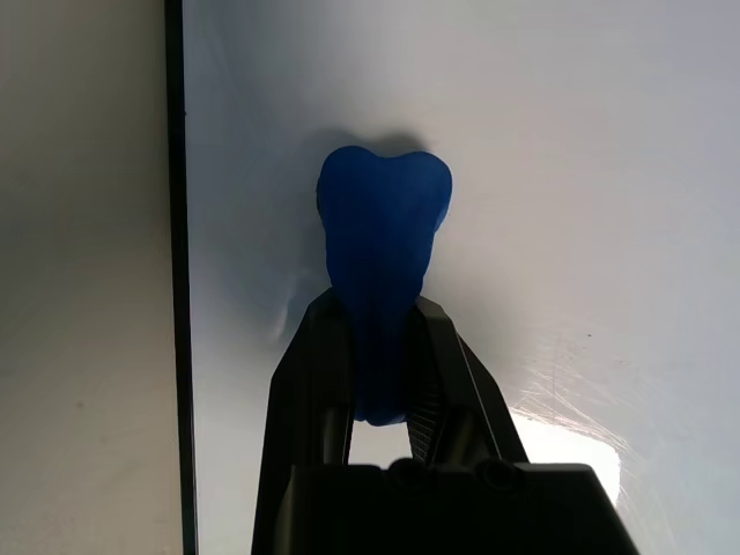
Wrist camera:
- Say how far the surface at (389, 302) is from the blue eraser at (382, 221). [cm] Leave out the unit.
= 2
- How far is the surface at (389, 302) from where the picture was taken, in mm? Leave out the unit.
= 119
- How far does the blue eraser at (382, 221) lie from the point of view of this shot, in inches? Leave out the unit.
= 5
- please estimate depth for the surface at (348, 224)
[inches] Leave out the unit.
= 5
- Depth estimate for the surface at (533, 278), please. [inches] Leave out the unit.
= 6
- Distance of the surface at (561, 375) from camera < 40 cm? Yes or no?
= Yes.
